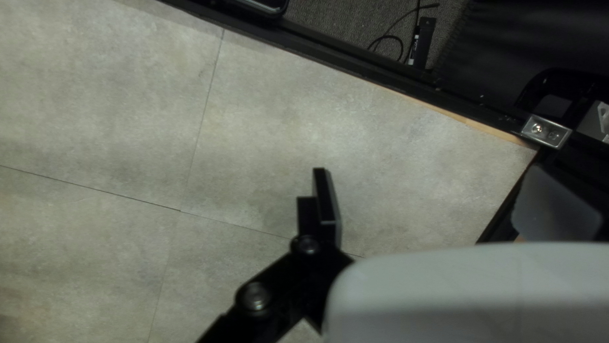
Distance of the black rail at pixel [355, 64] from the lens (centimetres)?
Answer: 27.4 centimeters.
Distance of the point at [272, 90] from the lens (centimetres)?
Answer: 27.9 centimeters.
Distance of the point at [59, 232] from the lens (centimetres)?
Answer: 32.2 centimeters.
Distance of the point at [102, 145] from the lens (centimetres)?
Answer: 28.9 centimeters.
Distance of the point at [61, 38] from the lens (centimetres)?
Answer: 25.2 centimeters.
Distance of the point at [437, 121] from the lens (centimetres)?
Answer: 30.0 centimeters.
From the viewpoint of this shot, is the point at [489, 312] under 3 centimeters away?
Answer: No.
